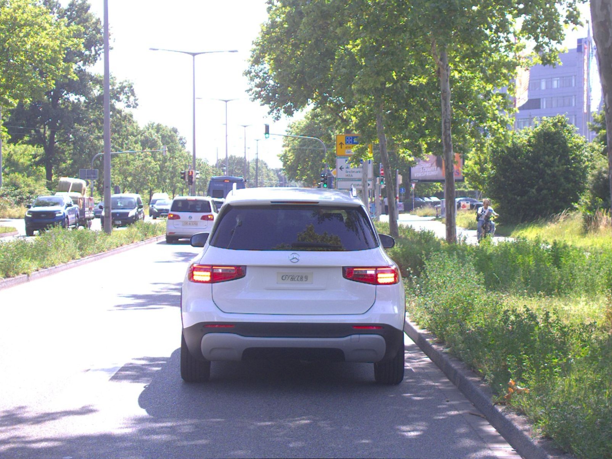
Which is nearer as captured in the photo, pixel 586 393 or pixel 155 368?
pixel 586 393

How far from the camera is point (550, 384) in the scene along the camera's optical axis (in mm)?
9120

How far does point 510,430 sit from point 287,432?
146 cm

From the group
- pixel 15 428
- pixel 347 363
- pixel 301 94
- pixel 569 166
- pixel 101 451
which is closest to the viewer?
pixel 101 451

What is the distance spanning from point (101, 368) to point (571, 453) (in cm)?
560

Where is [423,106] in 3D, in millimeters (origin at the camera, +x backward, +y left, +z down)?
(-40524, -3620, -3781)

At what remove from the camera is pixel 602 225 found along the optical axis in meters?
45.8

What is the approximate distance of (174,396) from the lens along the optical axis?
10214mm

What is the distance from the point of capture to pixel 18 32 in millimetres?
58161

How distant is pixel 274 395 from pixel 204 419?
1193 mm

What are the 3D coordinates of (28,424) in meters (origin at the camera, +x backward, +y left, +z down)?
(-8.77, 1.85, 1.29)

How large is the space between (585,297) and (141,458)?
10974mm

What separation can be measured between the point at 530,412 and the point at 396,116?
32916 millimetres

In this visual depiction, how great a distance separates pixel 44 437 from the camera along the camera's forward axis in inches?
330

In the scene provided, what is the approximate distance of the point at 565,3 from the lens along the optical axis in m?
26.3

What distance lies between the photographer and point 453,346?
12.9 meters

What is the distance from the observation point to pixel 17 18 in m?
56.8

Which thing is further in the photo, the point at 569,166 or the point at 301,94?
the point at 301,94

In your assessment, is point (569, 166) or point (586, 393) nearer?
point (586, 393)

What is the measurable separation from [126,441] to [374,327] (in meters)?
2.44

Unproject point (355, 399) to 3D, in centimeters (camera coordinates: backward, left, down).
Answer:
(-1018, -39, 131)

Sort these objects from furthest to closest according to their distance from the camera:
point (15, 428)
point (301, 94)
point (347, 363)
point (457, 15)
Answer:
point (301, 94) → point (457, 15) → point (347, 363) → point (15, 428)

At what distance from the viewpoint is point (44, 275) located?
78.4 feet
